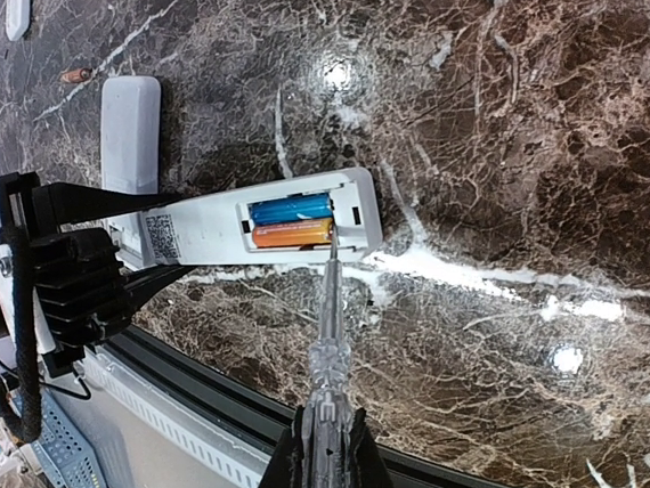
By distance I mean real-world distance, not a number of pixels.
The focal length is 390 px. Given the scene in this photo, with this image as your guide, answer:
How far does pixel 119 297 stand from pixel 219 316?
0.129 metres

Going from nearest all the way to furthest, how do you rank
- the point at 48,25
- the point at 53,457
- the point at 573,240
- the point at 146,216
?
the point at 573,240 → the point at 146,216 → the point at 48,25 → the point at 53,457

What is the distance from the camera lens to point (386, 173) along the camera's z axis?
15.6 centimetres

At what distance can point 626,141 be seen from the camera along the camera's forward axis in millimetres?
105

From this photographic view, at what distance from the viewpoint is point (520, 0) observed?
4.30 inches

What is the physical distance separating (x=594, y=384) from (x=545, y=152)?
3.87 inches

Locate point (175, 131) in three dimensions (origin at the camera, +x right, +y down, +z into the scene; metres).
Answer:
(-0.089, -0.067, 0.214)

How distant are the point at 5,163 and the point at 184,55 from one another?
455 millimetres

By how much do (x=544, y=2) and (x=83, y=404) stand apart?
655mm

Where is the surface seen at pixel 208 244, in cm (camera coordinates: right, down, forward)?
(-5.9, 0.0, 19.2)

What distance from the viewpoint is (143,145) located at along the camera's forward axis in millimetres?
210

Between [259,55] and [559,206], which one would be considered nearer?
[559,206]

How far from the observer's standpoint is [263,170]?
18.7 cm

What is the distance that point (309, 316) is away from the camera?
0.197 metres

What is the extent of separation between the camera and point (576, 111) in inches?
4.39

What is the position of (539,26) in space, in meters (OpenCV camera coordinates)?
(0.076, -0.077, 0.109)

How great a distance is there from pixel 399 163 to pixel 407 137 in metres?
0.011

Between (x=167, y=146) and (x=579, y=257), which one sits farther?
(x=167, y=146)

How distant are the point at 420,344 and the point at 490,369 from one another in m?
0.034

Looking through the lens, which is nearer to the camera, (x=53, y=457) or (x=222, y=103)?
(x=222, y=103)

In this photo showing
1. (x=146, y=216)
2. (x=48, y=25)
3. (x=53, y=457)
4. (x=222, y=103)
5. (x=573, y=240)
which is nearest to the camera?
(x=573, y=240)

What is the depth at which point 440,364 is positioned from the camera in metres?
0.165

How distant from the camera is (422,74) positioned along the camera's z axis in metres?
0.137
